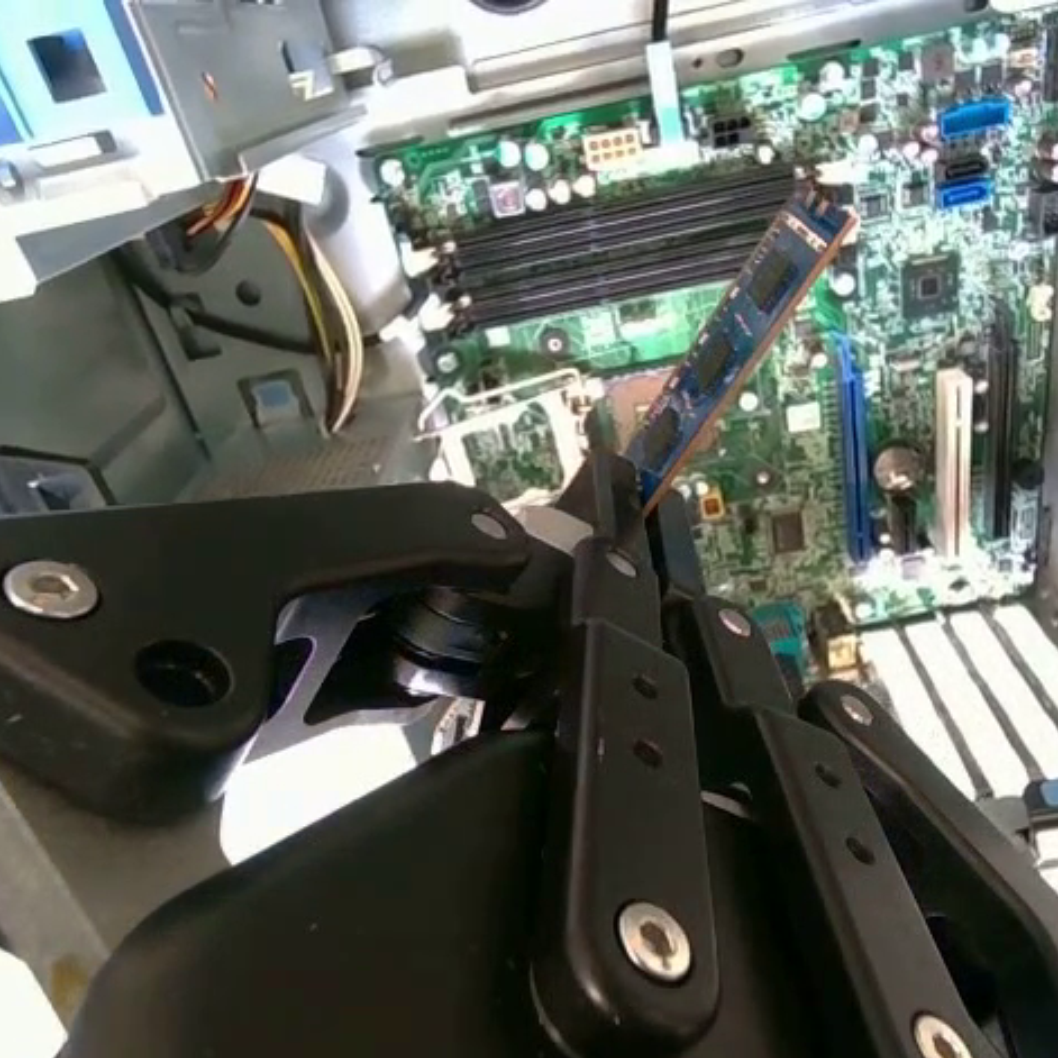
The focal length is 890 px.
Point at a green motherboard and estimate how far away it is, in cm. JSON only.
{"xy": [771, 430], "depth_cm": 37.0}
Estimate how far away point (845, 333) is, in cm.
35.0
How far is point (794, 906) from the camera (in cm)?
7.7
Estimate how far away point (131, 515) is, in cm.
8.1
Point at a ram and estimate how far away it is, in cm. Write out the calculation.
Location: (737, 340)
Edges: (640, 470), (830, 202)
Size in the image = sqrt((830 - 640)**2 + (470 - 202)**2) = 329 px
Physical size ~ 5.3 cm
Depth = focal length * physical size / size in the image = 890 * 5.3 / 329 = 14.3 cm
